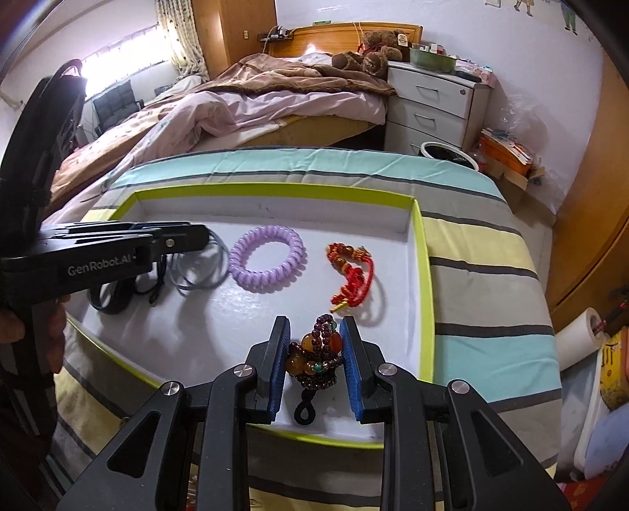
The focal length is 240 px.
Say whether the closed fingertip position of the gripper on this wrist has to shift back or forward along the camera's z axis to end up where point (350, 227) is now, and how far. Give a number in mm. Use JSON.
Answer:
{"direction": "forward", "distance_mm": 51}

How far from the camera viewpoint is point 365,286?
130mm

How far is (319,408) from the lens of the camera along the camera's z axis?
4.19 inches

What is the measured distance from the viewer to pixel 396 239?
0.172 meters

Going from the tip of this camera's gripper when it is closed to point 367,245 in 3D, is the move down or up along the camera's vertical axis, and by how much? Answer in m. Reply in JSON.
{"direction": "up", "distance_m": 0.050}

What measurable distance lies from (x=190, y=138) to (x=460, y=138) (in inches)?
39.30

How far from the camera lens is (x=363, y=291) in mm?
130

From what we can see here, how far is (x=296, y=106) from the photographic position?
2.303ft

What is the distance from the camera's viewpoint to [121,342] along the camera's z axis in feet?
0.428

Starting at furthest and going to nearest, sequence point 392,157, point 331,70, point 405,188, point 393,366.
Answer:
1. point 331,70
2. point 392,157
3. point 405,188
4. point 393,366

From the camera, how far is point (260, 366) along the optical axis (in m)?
0.080

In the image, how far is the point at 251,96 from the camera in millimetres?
693

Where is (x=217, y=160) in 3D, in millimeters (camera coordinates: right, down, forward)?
(-123, -133, 275)

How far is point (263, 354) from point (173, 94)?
2618mm

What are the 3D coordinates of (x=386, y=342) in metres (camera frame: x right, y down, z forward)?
(0.041, 0.044, 0.127)

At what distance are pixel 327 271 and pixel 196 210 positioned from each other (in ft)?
0.458

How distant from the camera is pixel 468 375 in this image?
0.107 metres

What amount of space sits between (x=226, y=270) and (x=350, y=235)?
94 mm

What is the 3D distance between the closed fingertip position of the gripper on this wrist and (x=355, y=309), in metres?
0.028

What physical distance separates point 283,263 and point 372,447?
11.8 centimetres

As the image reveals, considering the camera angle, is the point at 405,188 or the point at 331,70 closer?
the point at 405,188

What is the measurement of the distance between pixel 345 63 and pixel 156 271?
49.30 inches

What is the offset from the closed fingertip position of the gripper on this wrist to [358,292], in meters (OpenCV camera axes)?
(0.025, -0.020, 0.004)

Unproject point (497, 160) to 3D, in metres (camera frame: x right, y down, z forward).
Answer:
(0.877, -0.490, 0.823)

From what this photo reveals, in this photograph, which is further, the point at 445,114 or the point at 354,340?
the point at 445,114

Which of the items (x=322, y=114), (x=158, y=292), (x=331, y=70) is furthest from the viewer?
(x=331, y=70)

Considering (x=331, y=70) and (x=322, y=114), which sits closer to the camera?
(x=322, y=114)
